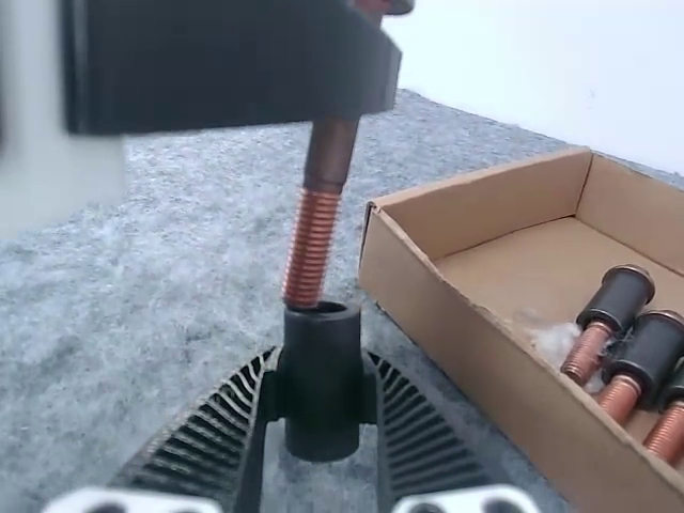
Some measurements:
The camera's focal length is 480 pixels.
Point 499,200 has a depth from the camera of 25.4 cm.
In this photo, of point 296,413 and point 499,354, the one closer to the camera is point 296,413.
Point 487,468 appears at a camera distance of 8.2 cm.
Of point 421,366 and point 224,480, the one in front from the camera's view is point 224,480.
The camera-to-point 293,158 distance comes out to 36.9 cm.
